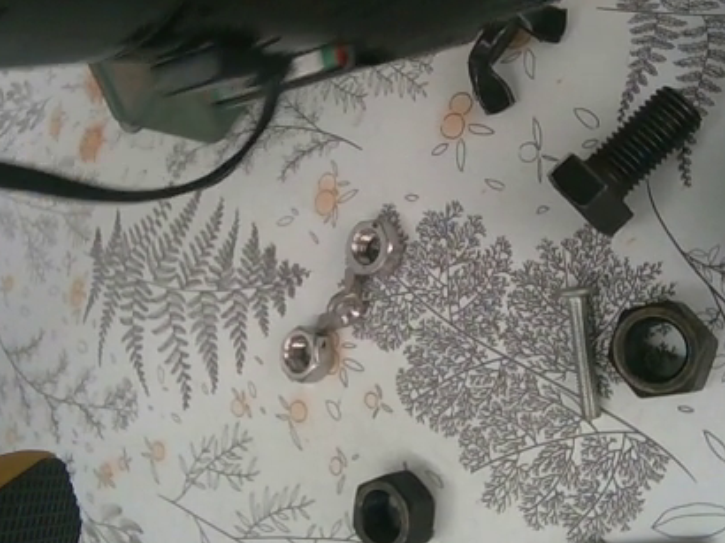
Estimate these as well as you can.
<question>Horizontal direction for moving the slim silver screw at pixel <575, 296> to the dark hex nut at pixel <395, 506>? (left/right)</question>
<answer>Left.</answer>
<question>Moving the slim silver screw at pixel <575, 296> toward the dark hex nut at pixel <395, 506>: up or down, as seen in the picture?</question>
<answer>Down.</answer>
